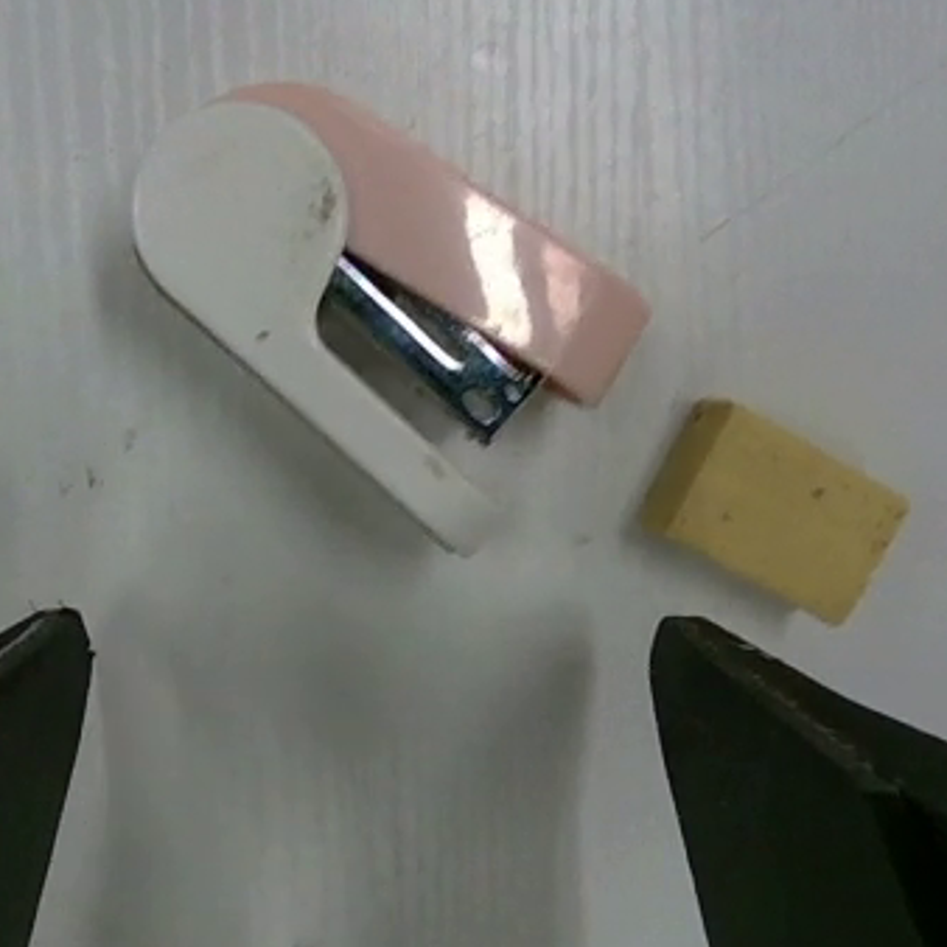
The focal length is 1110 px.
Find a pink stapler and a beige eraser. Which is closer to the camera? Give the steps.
Pink stapler: pixel (289, 208), depth ≈ 13.2 cm
Beige eraser: pixel (743, 494), depth ≈ 15.7 cm
Compare the depths: 13.2 < 15.7
Closer to the camera: pink stapler
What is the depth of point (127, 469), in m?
0.158
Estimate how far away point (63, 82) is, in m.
0.149
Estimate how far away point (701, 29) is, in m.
0.158
